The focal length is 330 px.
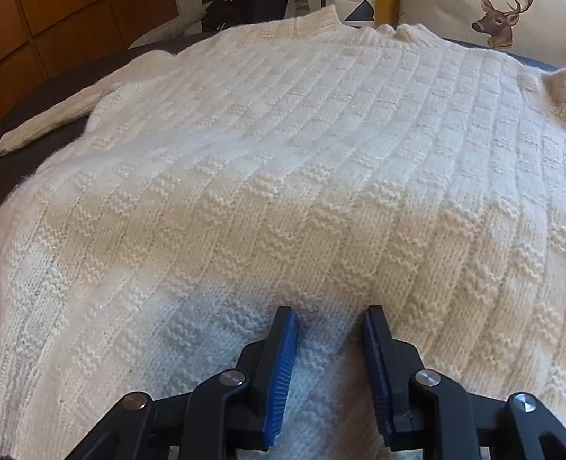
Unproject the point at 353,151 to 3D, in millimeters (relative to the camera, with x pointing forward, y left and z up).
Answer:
(160, -35, 40)

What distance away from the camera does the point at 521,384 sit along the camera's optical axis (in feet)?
0.26

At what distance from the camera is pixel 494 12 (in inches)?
19.04

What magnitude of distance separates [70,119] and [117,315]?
0.34m

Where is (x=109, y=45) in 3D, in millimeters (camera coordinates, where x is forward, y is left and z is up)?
(1108, 788, 784)

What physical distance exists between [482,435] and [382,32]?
364 millimetres

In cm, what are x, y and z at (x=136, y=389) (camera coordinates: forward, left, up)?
(10.7, 5.9, -6.1)

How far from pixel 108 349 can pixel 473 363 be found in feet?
0.46

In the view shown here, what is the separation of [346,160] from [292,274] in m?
0.06

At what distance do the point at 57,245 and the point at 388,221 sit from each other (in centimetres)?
16.4

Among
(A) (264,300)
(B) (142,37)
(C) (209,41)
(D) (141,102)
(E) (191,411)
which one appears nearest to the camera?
(E) (191,411)

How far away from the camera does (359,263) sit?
0.12m

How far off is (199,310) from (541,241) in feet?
0.49

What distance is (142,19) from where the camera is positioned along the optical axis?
114.9 cm

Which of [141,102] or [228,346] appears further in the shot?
[141,102]

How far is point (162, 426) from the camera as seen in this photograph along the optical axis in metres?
0.07

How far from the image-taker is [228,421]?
0.220 ft

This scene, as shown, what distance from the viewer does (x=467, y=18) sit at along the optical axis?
0.53 metres

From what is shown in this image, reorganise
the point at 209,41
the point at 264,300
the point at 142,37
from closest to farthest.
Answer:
the point at 264,300 → the point at 209,41 → the point at 142,37

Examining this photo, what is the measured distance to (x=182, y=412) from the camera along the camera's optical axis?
0.07 meters

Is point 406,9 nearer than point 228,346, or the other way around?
point 228,346

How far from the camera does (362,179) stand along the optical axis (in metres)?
0.14

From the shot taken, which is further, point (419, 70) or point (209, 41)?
point (209, 41)
